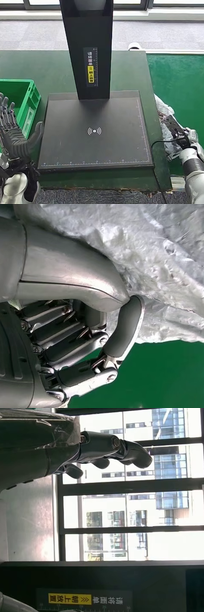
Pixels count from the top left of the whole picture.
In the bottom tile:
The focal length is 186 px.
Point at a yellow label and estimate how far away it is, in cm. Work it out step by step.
Position in the image: (83, 600)
Edges: (48, 598), (91, 599)
Apparent span = √((91 − 48)² + (599 − 598)²) = 43 px
Physical span ≈ 8.6 cm
Depth = focal length × physical span ÷ apparent span = 186 × 8.6 ÷ 43 = 37.2 cm
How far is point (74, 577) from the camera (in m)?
0.36
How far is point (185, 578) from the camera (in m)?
0.33
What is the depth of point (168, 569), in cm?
33.6
